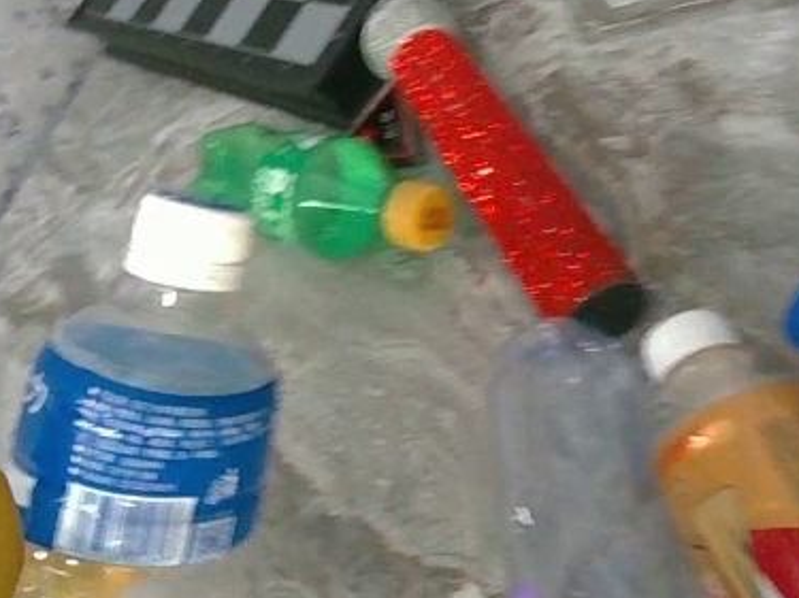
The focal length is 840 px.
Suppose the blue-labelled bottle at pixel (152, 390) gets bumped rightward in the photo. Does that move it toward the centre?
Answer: yes
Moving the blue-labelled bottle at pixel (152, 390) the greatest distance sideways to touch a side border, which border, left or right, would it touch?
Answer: right
